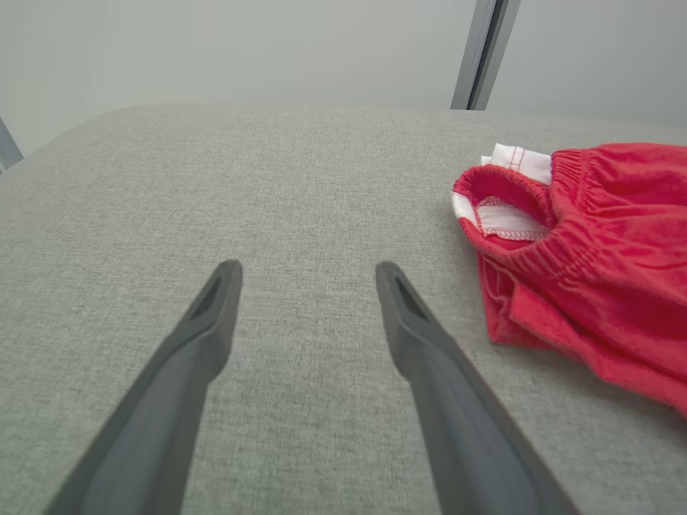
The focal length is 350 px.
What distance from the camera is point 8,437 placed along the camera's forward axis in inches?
4.98

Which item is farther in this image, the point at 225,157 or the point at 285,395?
the point at 225,157

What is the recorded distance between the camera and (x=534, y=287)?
14.8 centimetres

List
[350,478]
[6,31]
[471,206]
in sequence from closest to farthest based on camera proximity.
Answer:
1. [350,478]
2. [471,206]
3. [6,31]

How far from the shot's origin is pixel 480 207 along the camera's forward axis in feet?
0.68

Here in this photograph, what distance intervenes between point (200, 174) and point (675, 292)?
0.889 ft

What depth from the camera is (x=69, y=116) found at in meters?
0.71

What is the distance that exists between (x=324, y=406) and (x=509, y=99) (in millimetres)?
696

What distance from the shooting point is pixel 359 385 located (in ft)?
0.48

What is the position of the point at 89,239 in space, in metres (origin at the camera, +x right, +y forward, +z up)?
(-0.156, 0.204, 0.011)

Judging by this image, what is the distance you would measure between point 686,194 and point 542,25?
54.3 cm

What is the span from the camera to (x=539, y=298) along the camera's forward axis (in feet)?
0.47

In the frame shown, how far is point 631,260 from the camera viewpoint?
0.14 metres

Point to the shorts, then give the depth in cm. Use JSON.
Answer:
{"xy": [626, 262], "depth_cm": 12.8}

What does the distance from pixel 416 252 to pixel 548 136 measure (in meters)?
0.21

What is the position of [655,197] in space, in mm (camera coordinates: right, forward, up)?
(156, 180, 30)

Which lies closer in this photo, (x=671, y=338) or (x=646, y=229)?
(x=671, y=338)

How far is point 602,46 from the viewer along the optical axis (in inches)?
22.73
